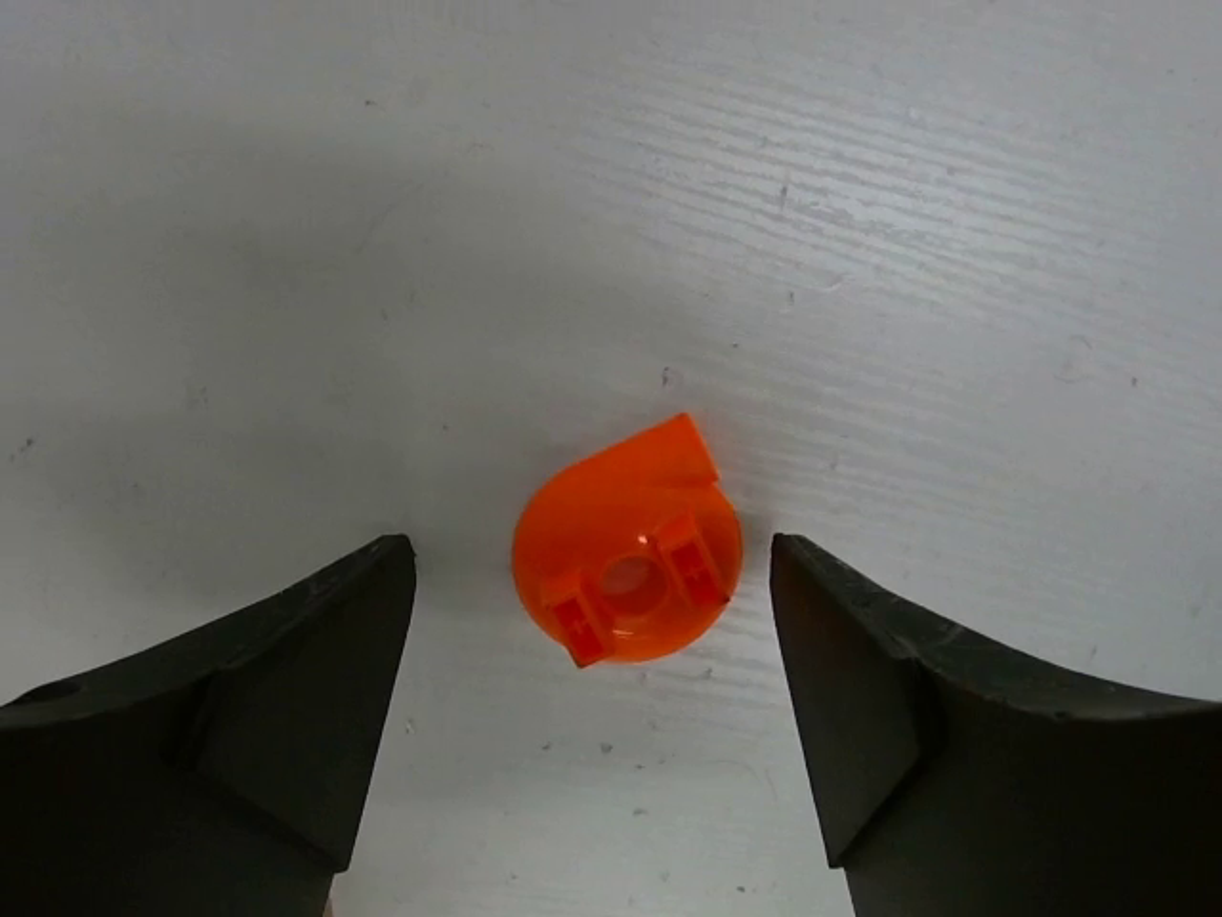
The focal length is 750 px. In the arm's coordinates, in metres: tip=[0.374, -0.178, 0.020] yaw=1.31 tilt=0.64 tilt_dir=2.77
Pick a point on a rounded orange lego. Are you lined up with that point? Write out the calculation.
Rounded orange lego: pixel (631, 539)
Going straight down, the gripper lands at: (587, 550)
Error right in the picture ~ 0.008 m
Error up in the picture ~ 0.005 m
Picture right, in the arm's axes = (cos(yaw), sin(yaw)) = (cos(1.31), sin(1.31)) = (0.258, 0.966)
Picture up, in the arm's axes = (-sin(yaw), cos(yaw)) = (-0.966, 0.258)
Move = error right * picture right + error up * picture up = 0.008 * (0.258, 0.966) + 0.005 * (-0.966, 0.258) = (-0.003, 0.009) m
New position = tip + move = (0.374, -0.178) + (-0.003, 0.009) = (0.371, -0.169) m
Distance to move = sqrt((-0.003)**2 + 0.009**2) = 0.009 m
Lined up (within 0.02 m)? 0.009 < 0.02, so yes
